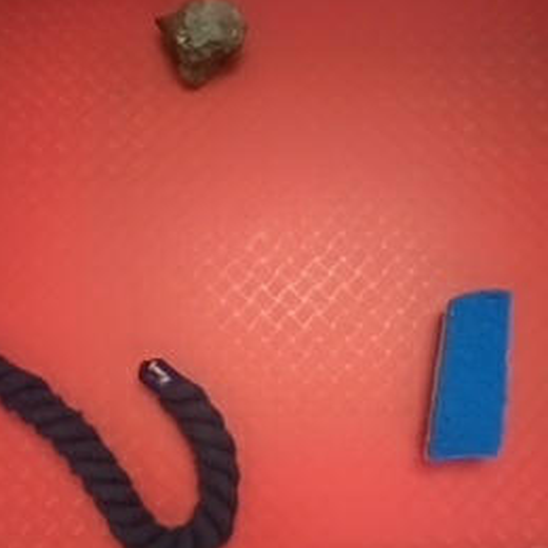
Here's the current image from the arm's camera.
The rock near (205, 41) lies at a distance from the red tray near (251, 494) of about 192 millimeters.
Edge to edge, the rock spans 36 millimeters.
